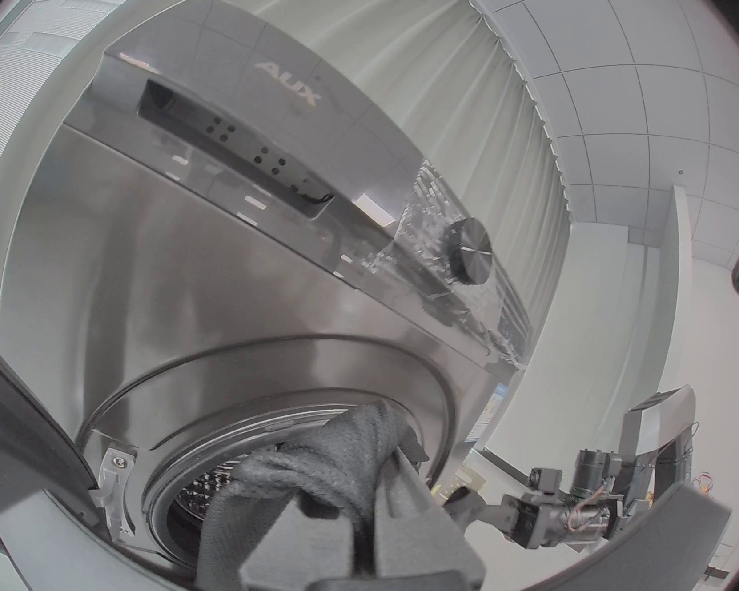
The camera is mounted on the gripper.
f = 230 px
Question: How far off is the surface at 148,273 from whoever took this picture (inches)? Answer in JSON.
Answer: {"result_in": 3.4}

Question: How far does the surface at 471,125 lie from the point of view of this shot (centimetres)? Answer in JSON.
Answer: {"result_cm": 93.4}

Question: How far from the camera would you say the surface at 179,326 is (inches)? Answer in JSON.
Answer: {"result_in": 3.9}

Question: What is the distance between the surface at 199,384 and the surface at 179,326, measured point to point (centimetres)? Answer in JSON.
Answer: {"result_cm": 4.1}

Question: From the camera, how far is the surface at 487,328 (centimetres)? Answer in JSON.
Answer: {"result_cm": 24.0}

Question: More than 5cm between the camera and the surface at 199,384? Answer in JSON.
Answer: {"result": true}

